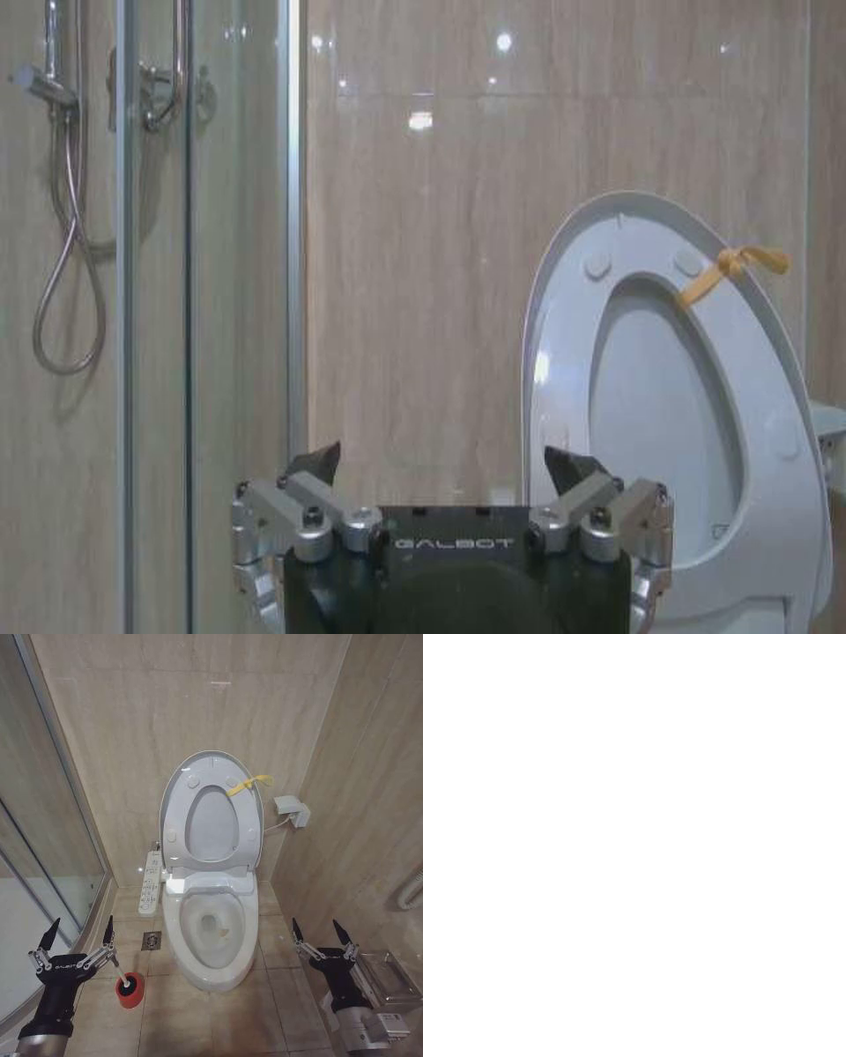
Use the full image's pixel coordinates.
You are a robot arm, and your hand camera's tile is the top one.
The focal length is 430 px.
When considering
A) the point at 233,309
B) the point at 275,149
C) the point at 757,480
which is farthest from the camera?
the point at 275,149

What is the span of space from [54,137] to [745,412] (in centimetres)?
127.7

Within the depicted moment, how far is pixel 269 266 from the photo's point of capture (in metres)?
0.801

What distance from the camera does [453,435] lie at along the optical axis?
2.878 feet

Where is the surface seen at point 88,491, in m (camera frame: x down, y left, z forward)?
(0.259, 0.675, 0.865)

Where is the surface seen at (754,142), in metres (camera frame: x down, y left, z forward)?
(-0.285, -0.700, 0.882)

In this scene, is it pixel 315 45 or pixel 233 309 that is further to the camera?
pixel 315 45

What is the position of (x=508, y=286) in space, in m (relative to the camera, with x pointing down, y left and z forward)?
(-0.055, -0.180, 0.895)

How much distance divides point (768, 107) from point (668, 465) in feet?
2.234

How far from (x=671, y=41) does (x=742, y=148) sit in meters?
0.226

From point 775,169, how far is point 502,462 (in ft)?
2.404

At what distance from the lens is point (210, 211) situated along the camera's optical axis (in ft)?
1.886

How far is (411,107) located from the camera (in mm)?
912

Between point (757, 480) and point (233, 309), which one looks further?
point (233, 309)

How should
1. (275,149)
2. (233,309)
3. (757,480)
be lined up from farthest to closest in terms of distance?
(275,149) > (233,309) > (757,480)

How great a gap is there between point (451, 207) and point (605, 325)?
393 millimetres

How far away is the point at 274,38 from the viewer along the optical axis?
2.889ft

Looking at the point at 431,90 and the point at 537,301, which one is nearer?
the point at 537,301

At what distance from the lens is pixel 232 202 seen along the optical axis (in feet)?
2.132

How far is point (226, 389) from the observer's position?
2.078ft

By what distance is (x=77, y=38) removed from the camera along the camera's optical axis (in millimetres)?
867

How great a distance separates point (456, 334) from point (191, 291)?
1.696 ft

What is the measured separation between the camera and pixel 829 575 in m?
0.501
